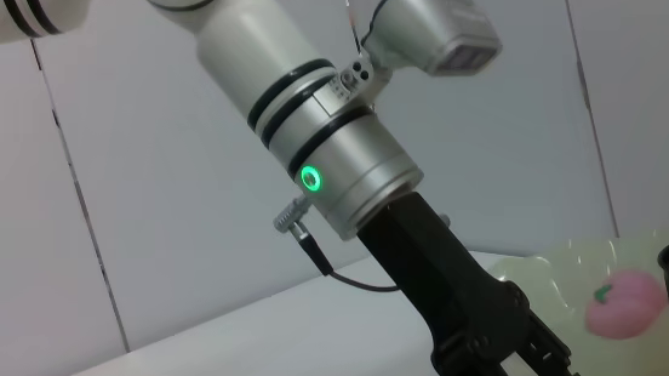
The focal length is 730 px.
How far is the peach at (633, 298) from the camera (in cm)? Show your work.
Real size ≈ 6.0 cm
Edge pixels: (597, 335), (654, 278)
Size in pixels = √((654 − 597)² + (335 − 278)²) = 81 px
Depth = focal length × real size / size in pixels = 730 × 6.0 / 81 = 54.1 cm
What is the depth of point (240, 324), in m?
0.883
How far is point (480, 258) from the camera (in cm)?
89.7
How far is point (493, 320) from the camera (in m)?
0.371
